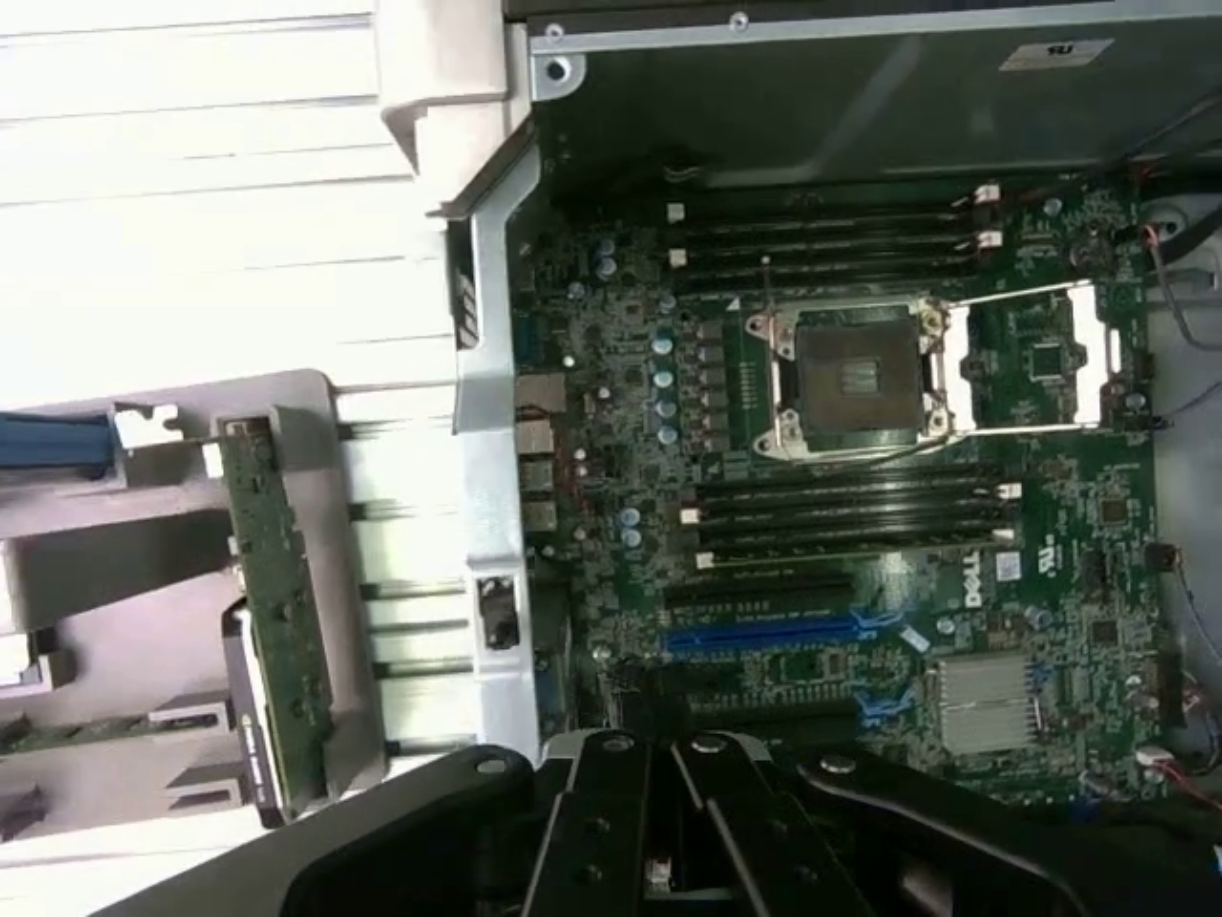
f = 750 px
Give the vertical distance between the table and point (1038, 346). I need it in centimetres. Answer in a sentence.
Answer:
Relative to the table, the height of point (1038, 346) is 2.1 cm.
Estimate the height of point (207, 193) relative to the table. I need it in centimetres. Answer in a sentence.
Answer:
Relative to the table, the height of point (207, 193) is 0.0 cm.
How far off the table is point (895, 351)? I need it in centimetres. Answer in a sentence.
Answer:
Measured up from the table, point (895, 351) is at 2.2 cm.
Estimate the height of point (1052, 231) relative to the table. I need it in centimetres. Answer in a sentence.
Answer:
Relative to the table, the height of point (1052, 231) is 2.0 cm.
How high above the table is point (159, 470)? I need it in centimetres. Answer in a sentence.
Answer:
Measured up from the table, point (159, 470) is at 2.0 cm.
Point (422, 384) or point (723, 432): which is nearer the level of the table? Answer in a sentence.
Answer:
Of point (422, 384) and point (723, 432), point (422, 384) is lower.
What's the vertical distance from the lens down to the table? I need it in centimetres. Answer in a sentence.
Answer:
The lens's height over the table is 37.1 cm.
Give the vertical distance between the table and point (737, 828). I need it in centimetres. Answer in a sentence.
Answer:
Relative to the table, the height of point (737, 828) is 28.8 cm.
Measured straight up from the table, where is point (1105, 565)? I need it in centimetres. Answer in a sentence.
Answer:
Measured up from the table, point (1105, 565) is at 2.6 cm.
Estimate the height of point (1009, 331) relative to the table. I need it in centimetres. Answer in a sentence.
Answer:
Relative to the table, the height of point (1009, 331) is 2.0 cm.
